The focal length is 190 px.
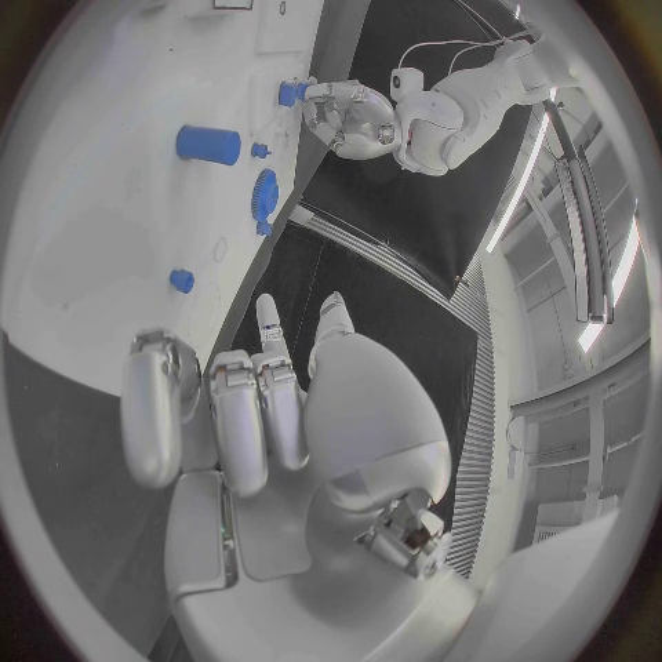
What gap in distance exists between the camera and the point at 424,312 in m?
0.984

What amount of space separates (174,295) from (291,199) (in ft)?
1.190

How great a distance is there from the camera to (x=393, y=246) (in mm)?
1044

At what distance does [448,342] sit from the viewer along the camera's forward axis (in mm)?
976

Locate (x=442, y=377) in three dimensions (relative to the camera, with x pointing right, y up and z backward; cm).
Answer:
(65.4, -20.8, -91.1)

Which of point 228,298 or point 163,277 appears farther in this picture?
point 228,298

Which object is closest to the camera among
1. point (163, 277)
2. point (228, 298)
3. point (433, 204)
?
point (163, 277)

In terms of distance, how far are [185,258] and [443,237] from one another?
125.0 cm

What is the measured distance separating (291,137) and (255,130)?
0.445 feet

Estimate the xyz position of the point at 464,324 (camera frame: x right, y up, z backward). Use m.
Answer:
(0.931, 0.033, -1.045)

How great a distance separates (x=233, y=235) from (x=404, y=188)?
40.97 inches

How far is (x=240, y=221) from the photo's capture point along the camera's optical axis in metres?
0.208

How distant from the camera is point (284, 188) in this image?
324 millimetres

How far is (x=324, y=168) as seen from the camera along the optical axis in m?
0.899

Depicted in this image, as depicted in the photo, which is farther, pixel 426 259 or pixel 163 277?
pixel 426 259

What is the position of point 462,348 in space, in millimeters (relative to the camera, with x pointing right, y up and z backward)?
(876, -89, -995)

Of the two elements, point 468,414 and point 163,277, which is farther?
point 468,414

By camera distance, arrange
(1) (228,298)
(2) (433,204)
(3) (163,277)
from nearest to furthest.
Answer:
(3) (163,277), (1) (228,298), (2) (433,204)

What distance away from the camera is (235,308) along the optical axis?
28.2cm

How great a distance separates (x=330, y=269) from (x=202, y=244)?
0.811 metres

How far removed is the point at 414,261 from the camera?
105.8 centimetres

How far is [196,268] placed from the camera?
5.86 inches

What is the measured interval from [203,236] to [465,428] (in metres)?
1.318
